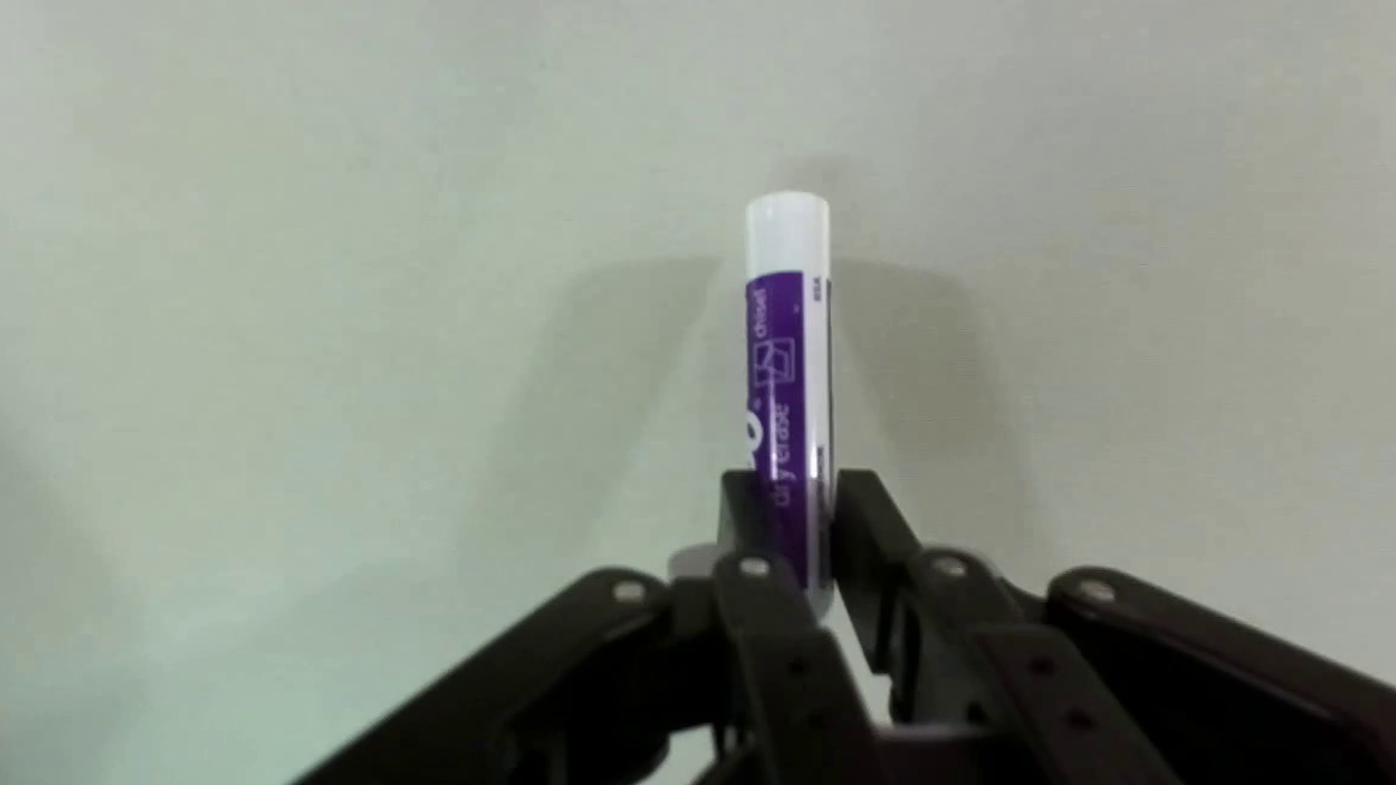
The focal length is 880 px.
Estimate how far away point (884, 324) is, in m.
0.209
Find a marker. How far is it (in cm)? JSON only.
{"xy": [789, 349], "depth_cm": 16.4}
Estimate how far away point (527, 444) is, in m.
0.210
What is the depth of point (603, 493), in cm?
21.1
